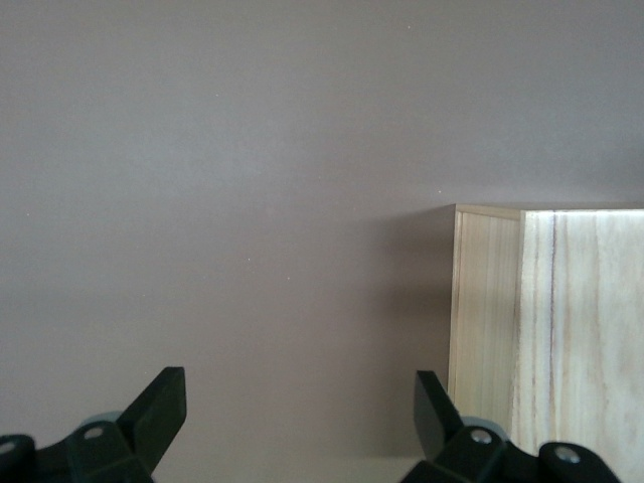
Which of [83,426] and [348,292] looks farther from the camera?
[348,292]

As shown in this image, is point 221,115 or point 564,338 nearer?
point 564,338

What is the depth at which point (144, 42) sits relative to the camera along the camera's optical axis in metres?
0.551

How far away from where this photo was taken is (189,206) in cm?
58.2

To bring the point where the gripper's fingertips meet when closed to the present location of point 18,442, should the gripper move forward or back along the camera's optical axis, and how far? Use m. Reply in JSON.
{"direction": "back", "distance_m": 0.066}

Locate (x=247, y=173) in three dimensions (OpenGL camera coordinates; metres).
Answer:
(-0.115, 0.106, -0.574)

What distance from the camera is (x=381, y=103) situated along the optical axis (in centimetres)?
55.8

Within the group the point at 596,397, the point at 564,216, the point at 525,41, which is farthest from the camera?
the point at 525,41

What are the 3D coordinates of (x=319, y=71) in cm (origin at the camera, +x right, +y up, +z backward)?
(-0.8, 24.8, -55.3)

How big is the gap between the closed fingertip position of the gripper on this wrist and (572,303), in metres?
0.330

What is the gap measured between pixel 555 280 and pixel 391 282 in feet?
0.819

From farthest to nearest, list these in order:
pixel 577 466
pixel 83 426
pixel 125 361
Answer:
pixel 125 361 > pixel 83 426 > pixel 577 466

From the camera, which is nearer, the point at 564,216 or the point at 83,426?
the point at 83,426

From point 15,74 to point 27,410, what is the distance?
0.519 m

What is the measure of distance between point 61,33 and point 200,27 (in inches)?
7.85

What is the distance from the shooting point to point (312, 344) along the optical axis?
23.87 inches

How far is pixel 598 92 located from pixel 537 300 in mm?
372

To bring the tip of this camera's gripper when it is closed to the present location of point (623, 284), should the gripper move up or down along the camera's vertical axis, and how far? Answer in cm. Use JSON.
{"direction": "up", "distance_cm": 2.5}

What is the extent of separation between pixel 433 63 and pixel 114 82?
459mm

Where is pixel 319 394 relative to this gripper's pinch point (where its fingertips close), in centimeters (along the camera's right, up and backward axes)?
(0.1, -17.4, -45.2)

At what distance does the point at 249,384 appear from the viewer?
61.7 centimetres

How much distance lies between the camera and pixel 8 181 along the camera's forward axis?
0.581 metres

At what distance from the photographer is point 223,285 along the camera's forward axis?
1.957 feet

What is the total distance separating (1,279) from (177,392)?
635 millimetres

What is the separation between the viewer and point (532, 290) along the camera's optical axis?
1.235 feet

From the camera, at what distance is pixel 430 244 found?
583mm

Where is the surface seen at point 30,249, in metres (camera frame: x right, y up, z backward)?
(-0.453, -0.005, -0.594)
